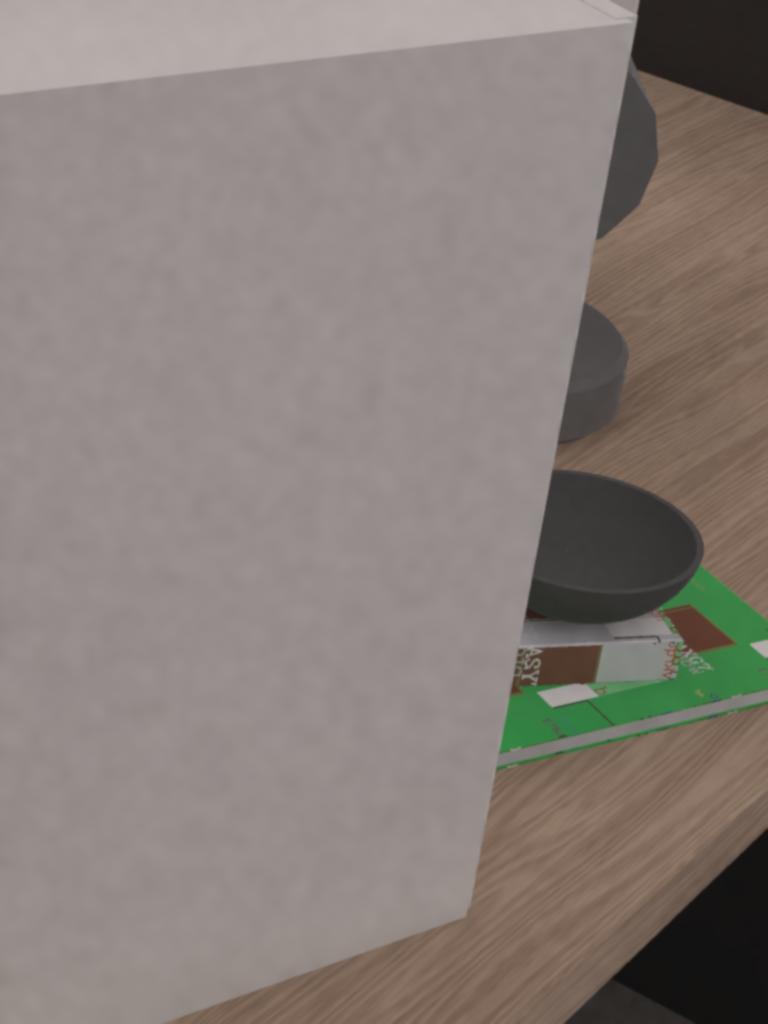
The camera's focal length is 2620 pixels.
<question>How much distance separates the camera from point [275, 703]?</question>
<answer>About 85.6 cm</answer>
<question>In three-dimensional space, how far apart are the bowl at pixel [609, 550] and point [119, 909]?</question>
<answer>About 36.5 cm</answer>
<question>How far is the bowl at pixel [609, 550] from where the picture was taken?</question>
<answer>About 115.2 cm</answer>
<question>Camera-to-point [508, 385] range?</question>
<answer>About 84.9 cm</answer>
